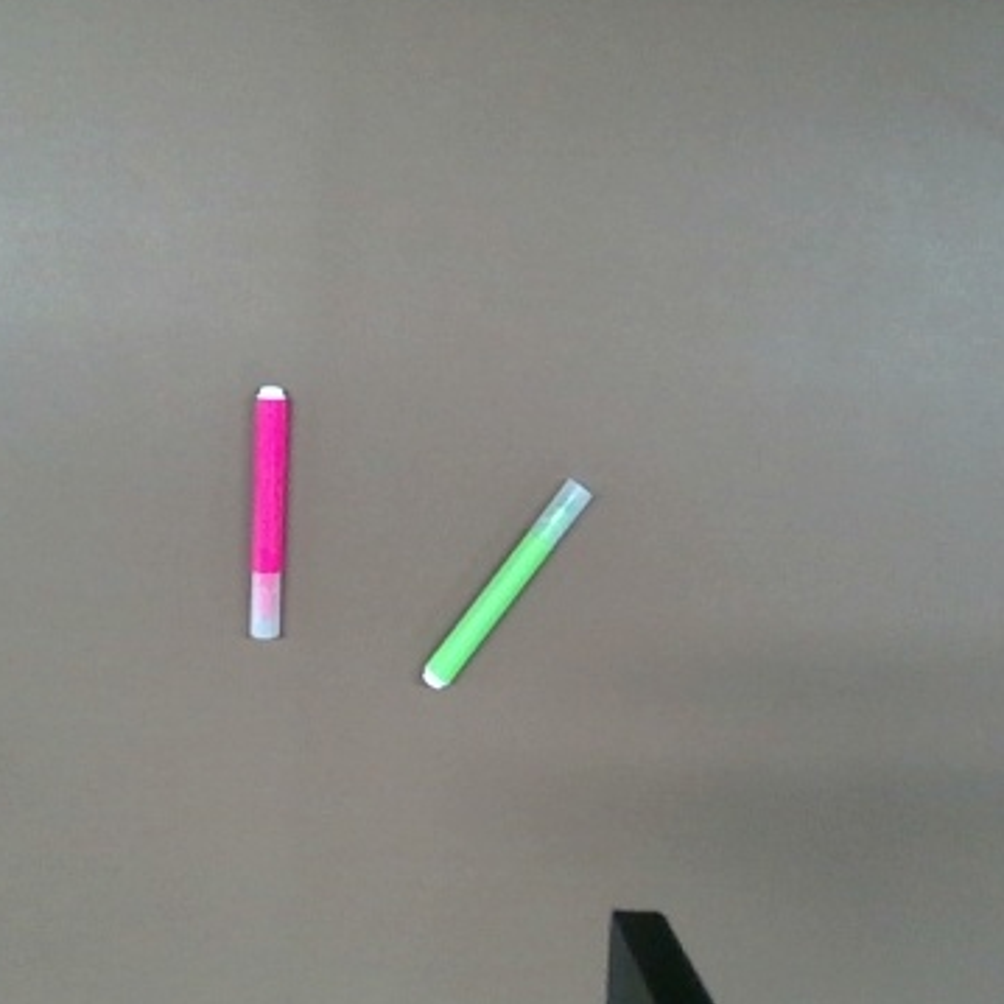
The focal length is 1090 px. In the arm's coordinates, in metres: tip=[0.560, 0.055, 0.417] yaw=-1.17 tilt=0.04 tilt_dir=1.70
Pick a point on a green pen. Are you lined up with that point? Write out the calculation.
Green pen: pixel (569, 504)
Where the gripper would land: (373, 571)
Offset right in the image: about 0.104 m
Offset up in the image: about 0.035 m
Image right, in the arm's axes = (cos(yaw), sin(yaw)) = (cos(-1.17), sin(-1.17)) = (0.390, -0.921)
Image up, in the arm's axes = (-sin(yaw), cos(yaw)) = (0.921, 0.390)
Move = offset right * image right + offset up * image up = 0.104 * (0.390, -0.921) + 0.035 * (0.921, 0.390) = (0.073, -0.082) m
Goal = tip + move = (0.560, 0.055) + (0.073, -0.082) = (0.633, -0.027) m
Distance to move = sqrt(0.073^2 + (-0.082)^2) = 0.110 m
Lined up (within 0.02 m)? 0.110 >= 0.02, so no
